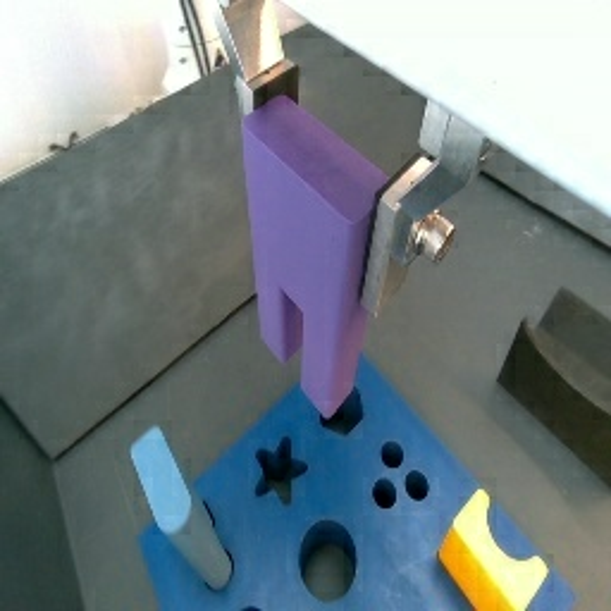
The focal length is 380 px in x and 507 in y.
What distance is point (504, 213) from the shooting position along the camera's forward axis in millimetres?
526

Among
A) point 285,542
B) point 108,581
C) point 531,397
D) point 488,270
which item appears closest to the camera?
point 285,542

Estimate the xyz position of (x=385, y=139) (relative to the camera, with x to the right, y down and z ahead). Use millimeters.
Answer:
(131, -190, 559)

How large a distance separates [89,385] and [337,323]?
1.178ft

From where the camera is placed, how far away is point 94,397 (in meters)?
0.404

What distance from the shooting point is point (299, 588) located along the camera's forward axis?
0.269 meters

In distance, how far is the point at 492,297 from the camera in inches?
17.81

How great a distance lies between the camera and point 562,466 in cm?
34.4

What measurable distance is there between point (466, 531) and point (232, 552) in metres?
0.168

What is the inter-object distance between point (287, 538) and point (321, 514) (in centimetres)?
2.9

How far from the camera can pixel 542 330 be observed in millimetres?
413

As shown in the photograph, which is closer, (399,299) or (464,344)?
(464,344)

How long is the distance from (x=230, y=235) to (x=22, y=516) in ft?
0.967

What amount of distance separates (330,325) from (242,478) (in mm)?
206

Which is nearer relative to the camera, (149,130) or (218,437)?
(218,437)

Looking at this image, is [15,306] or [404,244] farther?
[15,306]

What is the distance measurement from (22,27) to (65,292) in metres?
0.575

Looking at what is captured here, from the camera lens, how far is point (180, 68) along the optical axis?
1.906 feet

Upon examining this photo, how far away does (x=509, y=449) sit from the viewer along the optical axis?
1.170 feet

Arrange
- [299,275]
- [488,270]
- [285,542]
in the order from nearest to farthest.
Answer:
[299,275] → [285,542] → [488,270]

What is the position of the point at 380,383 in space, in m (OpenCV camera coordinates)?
(0.077, 0.052, 0.348)

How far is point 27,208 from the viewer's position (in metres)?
0.380

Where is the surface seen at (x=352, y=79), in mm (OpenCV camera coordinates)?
(77, -246, 535)
